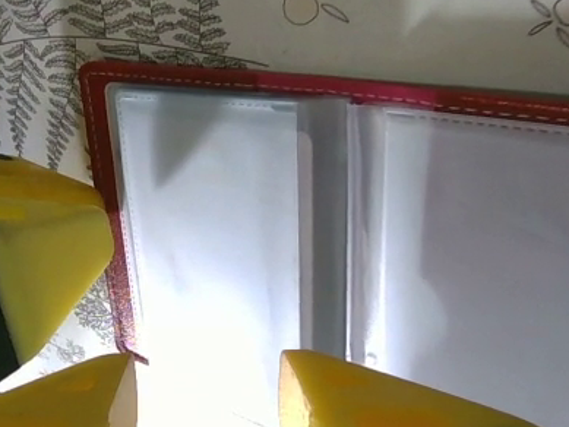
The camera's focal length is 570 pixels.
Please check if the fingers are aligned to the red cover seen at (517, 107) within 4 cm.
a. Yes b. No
b.
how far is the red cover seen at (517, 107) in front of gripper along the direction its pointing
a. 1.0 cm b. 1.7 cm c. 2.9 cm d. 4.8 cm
c.
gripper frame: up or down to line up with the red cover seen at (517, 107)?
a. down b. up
b.
